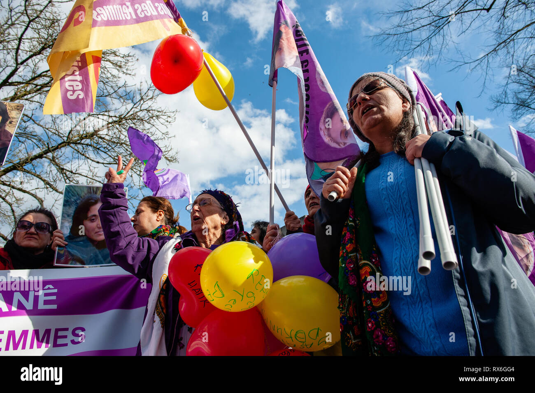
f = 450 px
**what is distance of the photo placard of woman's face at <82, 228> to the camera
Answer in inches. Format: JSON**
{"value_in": 91.2}

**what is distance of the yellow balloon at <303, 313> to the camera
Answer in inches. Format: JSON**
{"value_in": 53.5}

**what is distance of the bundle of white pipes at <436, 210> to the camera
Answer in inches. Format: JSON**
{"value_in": 42.9}

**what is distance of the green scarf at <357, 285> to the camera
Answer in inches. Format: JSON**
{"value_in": 49.4}

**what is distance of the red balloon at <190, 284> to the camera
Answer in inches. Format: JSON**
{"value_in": 63.0}

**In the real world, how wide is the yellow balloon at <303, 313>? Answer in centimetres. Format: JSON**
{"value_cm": 26.5}

